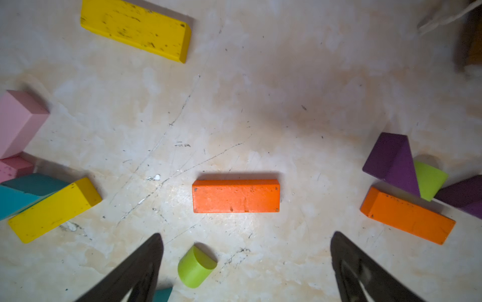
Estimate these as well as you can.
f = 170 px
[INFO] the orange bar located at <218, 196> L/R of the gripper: Left.
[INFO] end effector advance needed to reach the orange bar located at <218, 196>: 0.074m.
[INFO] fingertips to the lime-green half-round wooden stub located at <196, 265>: 0.124m.
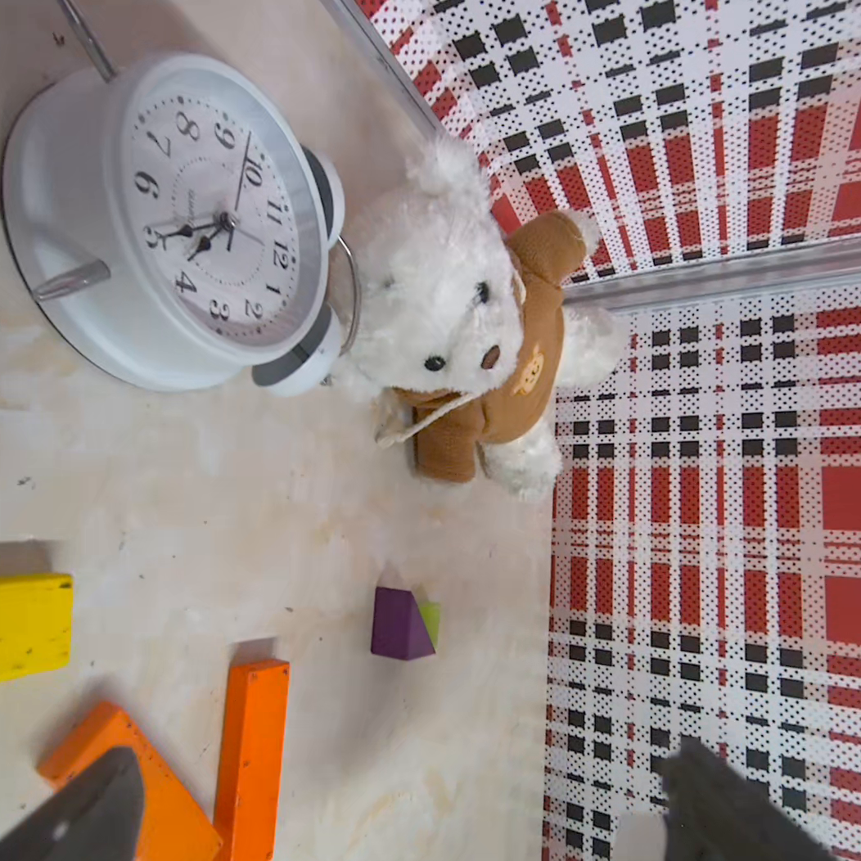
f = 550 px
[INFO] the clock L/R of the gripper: Left.
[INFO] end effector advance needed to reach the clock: 0.147m.
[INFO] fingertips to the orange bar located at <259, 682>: 0.192m.
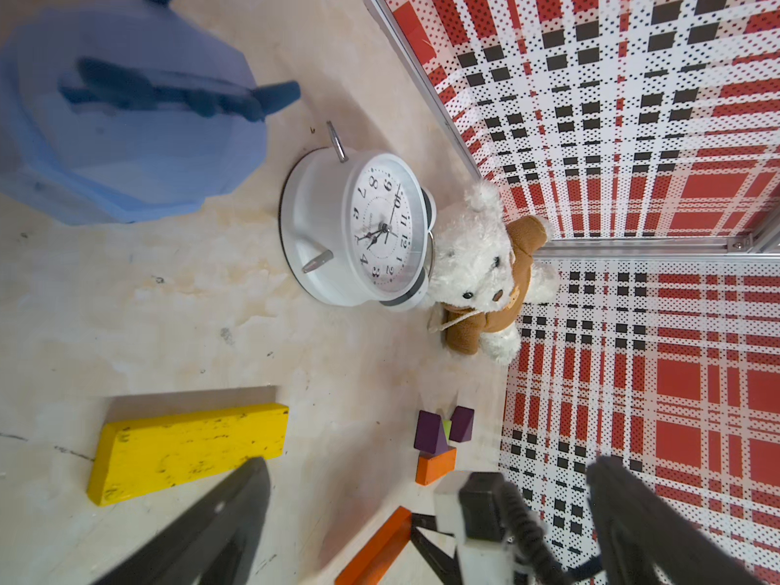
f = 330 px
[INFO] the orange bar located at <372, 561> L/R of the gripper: Left.
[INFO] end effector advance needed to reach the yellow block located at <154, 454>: 0.041m.
